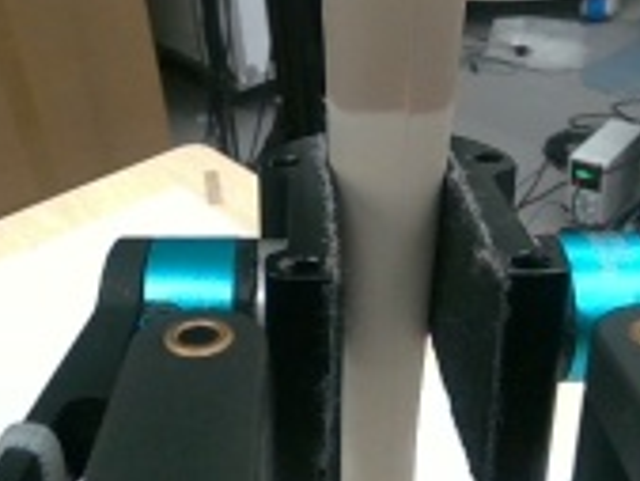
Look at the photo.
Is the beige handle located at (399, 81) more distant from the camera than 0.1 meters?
No
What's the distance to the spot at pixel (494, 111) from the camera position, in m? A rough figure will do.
2.3
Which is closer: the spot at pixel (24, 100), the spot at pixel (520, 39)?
spot at pixel (24, 100)
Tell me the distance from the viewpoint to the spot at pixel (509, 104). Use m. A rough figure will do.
2.4
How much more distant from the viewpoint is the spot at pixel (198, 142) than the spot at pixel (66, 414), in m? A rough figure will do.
2.2
